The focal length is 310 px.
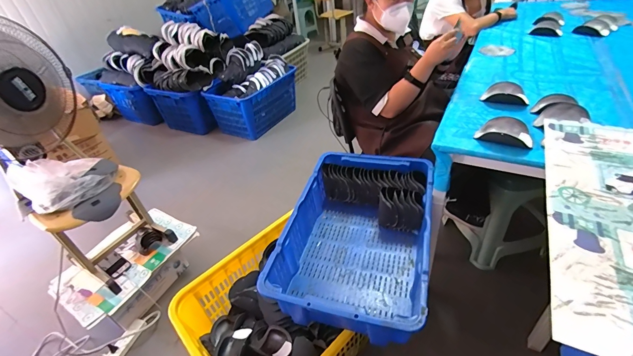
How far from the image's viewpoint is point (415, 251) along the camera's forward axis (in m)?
1.053

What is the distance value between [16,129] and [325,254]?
1.075m

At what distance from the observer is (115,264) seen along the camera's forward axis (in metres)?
1.438

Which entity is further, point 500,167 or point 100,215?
point 100,215

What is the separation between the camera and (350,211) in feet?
4.085

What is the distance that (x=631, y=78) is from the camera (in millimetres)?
1096

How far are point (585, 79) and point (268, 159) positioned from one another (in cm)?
170.3

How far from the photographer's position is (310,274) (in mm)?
1027

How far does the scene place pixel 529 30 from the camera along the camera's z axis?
160.2 cm

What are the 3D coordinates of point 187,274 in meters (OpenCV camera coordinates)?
(-0.659, 0.492, 1.593)

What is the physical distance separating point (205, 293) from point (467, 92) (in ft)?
3.881

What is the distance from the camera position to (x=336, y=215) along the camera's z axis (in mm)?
1229

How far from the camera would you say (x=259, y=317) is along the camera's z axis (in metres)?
1.065

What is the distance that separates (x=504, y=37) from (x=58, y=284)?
2368mm

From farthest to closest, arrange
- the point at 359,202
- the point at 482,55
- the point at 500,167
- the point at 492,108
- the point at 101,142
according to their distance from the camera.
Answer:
1. the point at 101,142
2. the point at 482,55
3. the point at 359,202
4. the point at 492,108
5. the point at 500,167

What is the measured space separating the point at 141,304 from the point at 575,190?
5.190 ft

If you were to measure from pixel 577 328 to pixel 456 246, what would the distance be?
1319mm

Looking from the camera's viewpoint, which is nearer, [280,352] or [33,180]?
[280,352]

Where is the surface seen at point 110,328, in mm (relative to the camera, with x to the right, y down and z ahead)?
(-884, 645, 1341)

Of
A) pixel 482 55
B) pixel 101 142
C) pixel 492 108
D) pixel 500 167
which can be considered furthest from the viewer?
pixel 101 142

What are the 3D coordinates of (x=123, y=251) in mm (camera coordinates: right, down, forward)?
(-877, 334, 1416)

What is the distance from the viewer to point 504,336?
119.8 centimetres

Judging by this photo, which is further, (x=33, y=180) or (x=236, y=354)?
(x=33, y=180)
